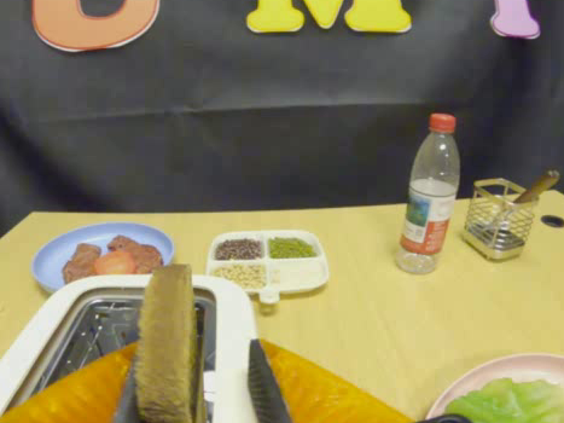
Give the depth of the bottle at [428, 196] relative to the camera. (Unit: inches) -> 18.4 in or so.
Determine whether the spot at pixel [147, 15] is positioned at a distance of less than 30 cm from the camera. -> no
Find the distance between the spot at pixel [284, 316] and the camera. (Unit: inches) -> It's about 17.5 in away.
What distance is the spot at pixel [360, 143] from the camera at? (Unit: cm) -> Around 81.5 cm.
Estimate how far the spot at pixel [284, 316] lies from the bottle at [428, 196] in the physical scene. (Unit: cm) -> Estimated: 24.0 cm.
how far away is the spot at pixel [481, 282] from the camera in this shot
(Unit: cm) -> Roughly 48.2 cm.
